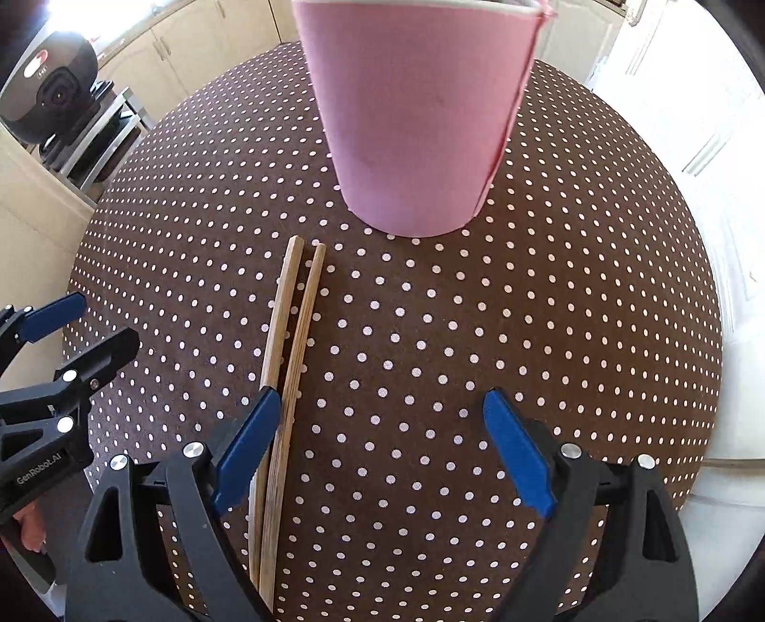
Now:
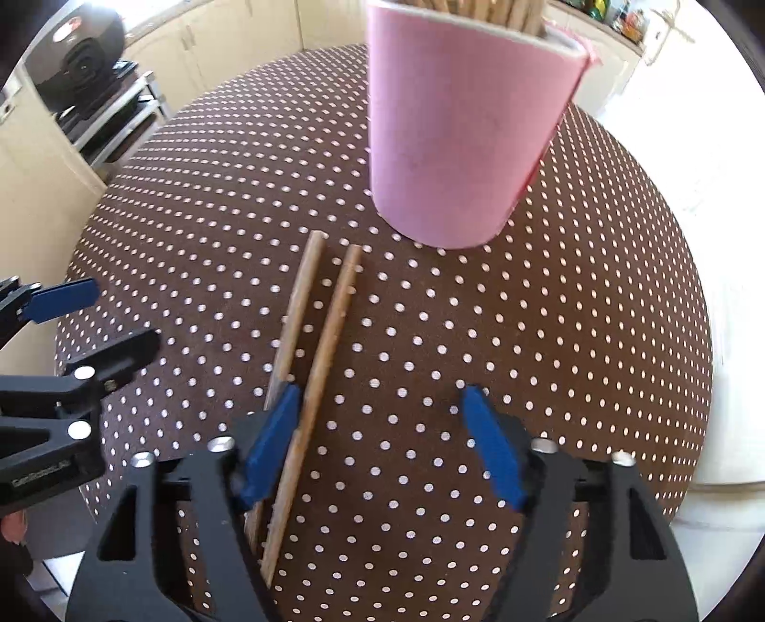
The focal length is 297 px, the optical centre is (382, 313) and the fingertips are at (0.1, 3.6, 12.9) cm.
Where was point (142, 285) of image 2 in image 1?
[133, 307]
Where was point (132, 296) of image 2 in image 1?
[125, 318]
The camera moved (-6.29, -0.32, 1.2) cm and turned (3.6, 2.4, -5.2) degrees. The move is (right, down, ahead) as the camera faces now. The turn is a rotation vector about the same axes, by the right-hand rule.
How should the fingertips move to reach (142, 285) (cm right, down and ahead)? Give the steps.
Match in image 1: (133, 307)
Lens distortion: too large to triangulate
Estimated depth: about 11.3 cm
Right of the camera: about -12.1 cm
Down from the camera: about -1.4 cm
From the fingertips = (right, down, depth) - fingertips = (-12.1, -1.4, 11.3) - (0.1, 3.6, 12.9) = (-12.2, -5.0, -1.6) cm
Between the fingers? no
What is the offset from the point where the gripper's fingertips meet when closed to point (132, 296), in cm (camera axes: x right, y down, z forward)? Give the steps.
Match in image 1: (125, 318)
Lens distortion: too large to triangulate
Estimated depth: about 11.1 cm
Right of the camera: about -12.8 cm
Down from the camera: about -0.9 cm
From the fingertips = (right, down, depth) - fingertips = (-12.8, -0.9, 11.1) - (0.1, 3.6, 12.9) = (-12.9, -4.5, -1.8) cm
Between the fingers? no
